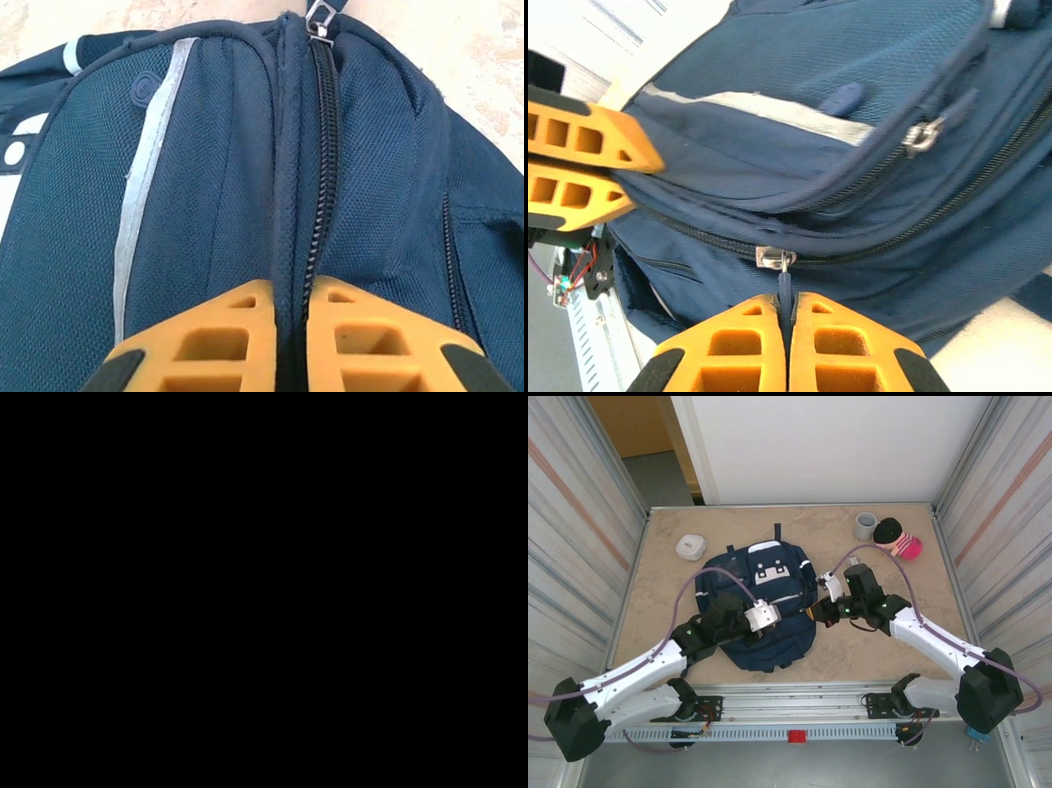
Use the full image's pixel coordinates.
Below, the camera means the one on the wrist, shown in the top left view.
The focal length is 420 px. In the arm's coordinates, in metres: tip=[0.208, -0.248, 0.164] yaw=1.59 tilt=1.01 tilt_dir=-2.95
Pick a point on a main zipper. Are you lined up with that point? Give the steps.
Main zipper: pixel (317, 169)
Going straight down, the gripper lands at: (294, 302)
Gap right in the image ≈ 0.008 m
Gap up in the image ≈ 0.028 m
Image right, in the arm's axes = (cos(yaw), sin(yaw)) = (cos(1.59), sin(1.59)) = (-0.019, 1.000)
Image up, in the arm's axes = (-sin(yaw), cos(yaw)) = (-1.000, -0.019)
Move = gap right × image right + gap up × image up = 0.008 × (-0.019, 1.000) + 0.028 × (-1.000, -0.019) = (-0.028, 0.007) m
Goal = tip + move = (0.208, -0.248) + (-0.028, 0.007) = (0.180, -0.241) m
Distance to move = √((-0.028)² + 0.007²) = 0.029 m
Lined up (within 0.02 m)? 0.029 ≥ 0.02, so no
